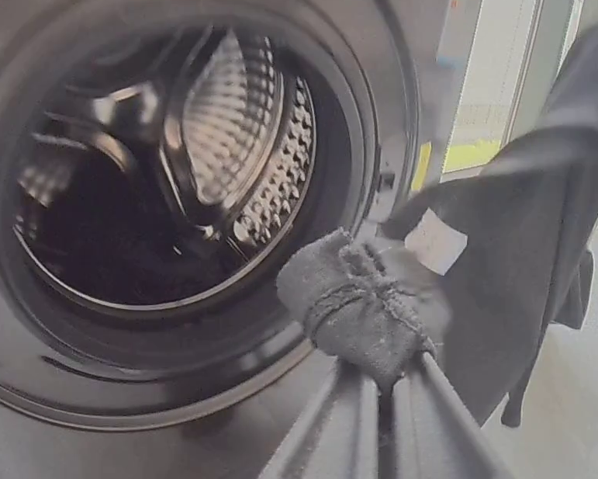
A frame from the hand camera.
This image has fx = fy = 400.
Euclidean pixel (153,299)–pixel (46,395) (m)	0.144
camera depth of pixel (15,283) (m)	0.259
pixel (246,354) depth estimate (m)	0.426
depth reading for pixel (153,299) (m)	0.425
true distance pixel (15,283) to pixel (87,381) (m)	0.113
